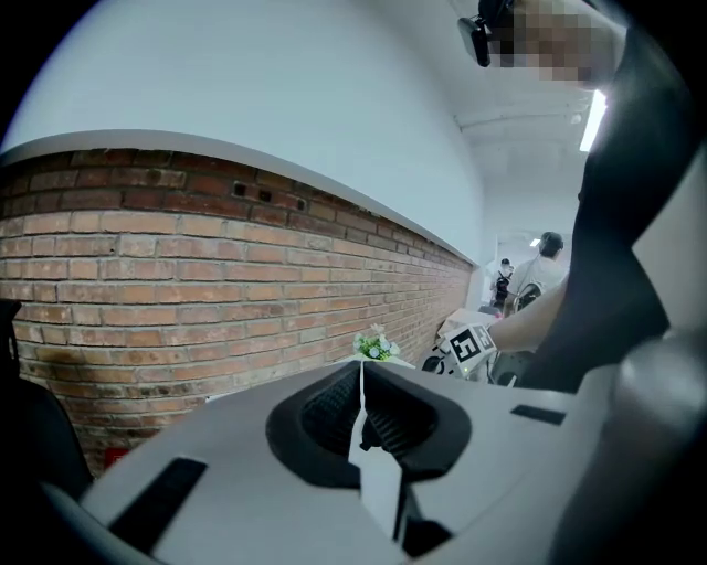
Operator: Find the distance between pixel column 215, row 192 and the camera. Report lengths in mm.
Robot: about 339 millimeters
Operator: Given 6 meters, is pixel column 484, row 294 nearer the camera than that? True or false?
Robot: true
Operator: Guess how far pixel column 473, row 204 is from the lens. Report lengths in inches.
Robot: about 66.4 inches
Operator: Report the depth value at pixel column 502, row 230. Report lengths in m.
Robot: about 2.205 meters
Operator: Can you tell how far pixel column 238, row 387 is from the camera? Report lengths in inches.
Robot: about 17.1 inches
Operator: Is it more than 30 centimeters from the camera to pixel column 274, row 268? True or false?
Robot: true
